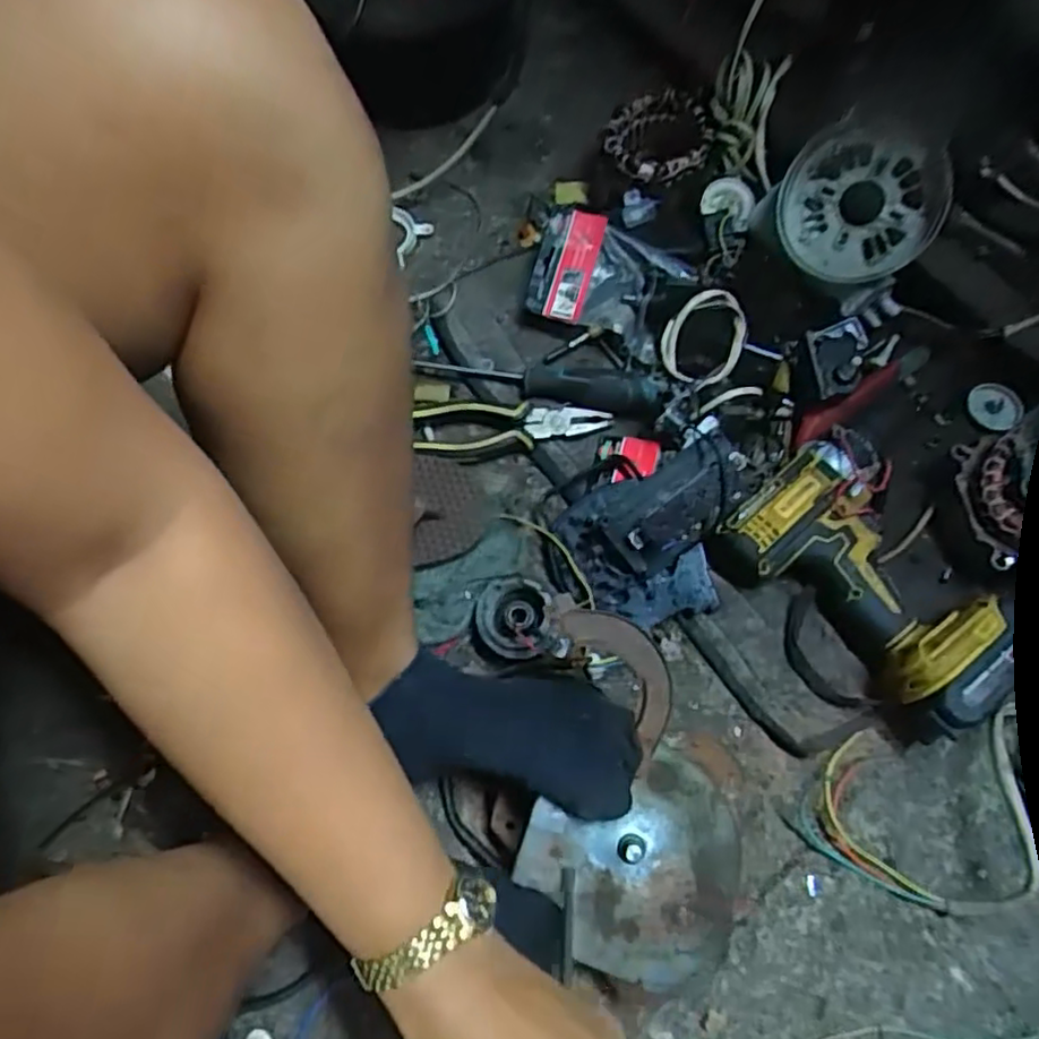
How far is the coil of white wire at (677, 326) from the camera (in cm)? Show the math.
Edge pixels: (703, 290), (703, 388)
True size: about 7.9 cm
Size in the image = 388 - 290 = 98 px
Focal length: about 750 px
Depth = focal length * true size / size in the image = 750 * 7.9 / 98 = 60.5 cm
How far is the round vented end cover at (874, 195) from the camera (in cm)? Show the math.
Edge pixels: (775, 204), (951, 204)
True size: about 14.0 cm
Size in the image = 951 - 775 = 176 px
Depth = focal length * true size / size in the image = 750 * 14.0 / 176 = 59.7 cm
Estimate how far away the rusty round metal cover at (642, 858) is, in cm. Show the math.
Edge pixels: (659, 746), (659, 993)
True size: about 14.9 cm
Size in the image = 993 - 746 = 247 px
Depth = focal length * true size / size in the image = 750 * 14.9 / 247 = 45.2 cm
